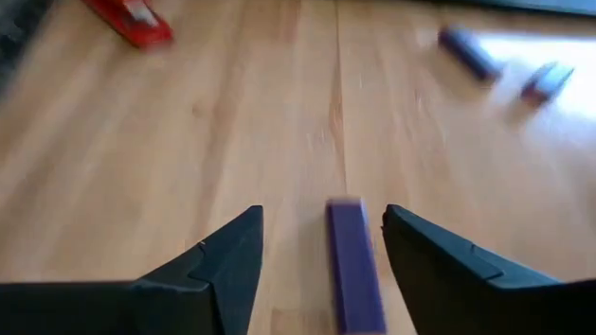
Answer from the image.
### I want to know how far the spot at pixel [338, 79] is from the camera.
Looking through the camera, the spot at pixel [338, 79] is about 29.3 centimeters away.

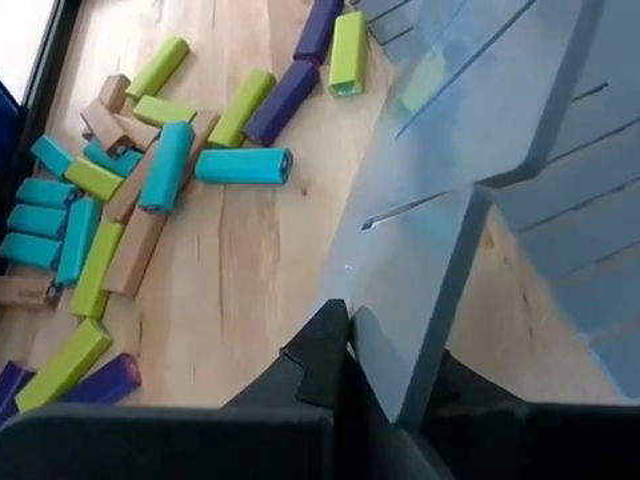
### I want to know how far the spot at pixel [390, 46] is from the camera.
Looking through the camera, the spot at pixel [390, 46] is about 34.3 centimeters away.

